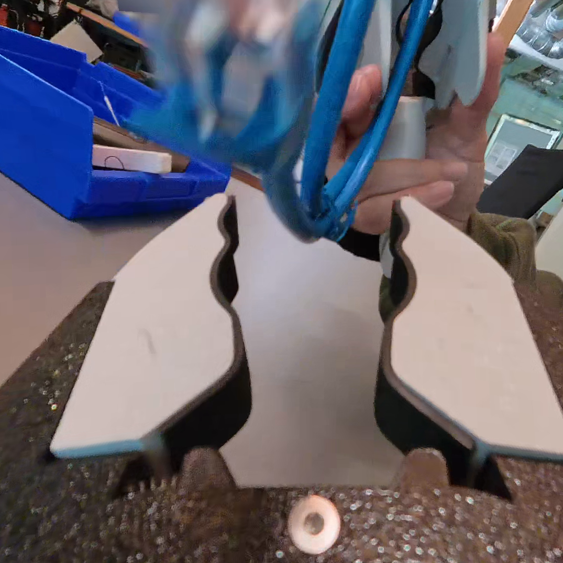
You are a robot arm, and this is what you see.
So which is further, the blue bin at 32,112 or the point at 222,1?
blue bin at 32,112
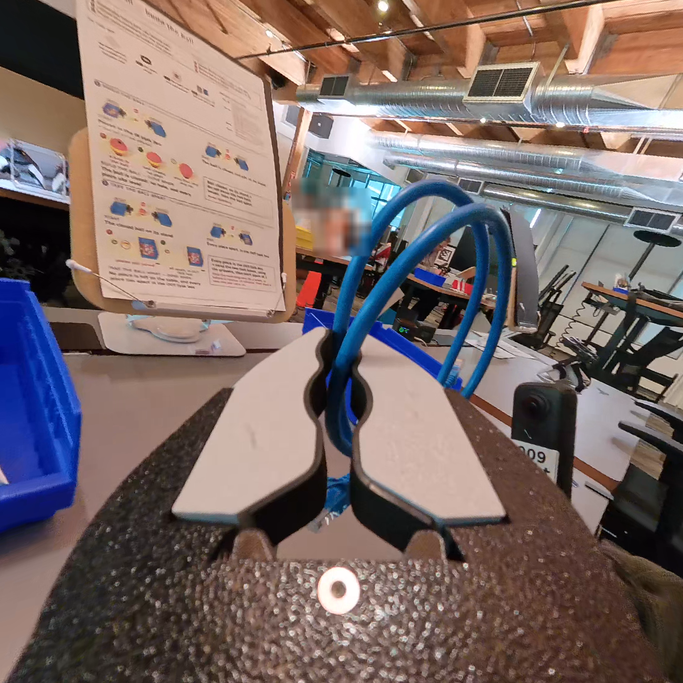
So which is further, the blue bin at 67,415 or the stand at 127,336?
stand
